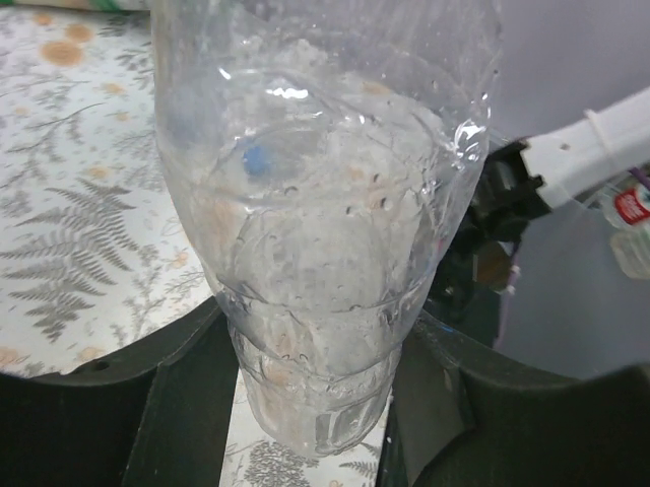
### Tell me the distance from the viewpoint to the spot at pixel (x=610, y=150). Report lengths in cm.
roughly 35.6 centimetres

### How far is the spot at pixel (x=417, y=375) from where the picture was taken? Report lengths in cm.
roughly 9.6 centimetres

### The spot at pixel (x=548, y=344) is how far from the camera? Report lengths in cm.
roughly 51.9 centimetres

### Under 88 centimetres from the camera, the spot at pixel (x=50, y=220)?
yes

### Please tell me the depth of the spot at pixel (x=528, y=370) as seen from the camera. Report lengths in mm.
roughly 74 millimetres

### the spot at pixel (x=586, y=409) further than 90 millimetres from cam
no

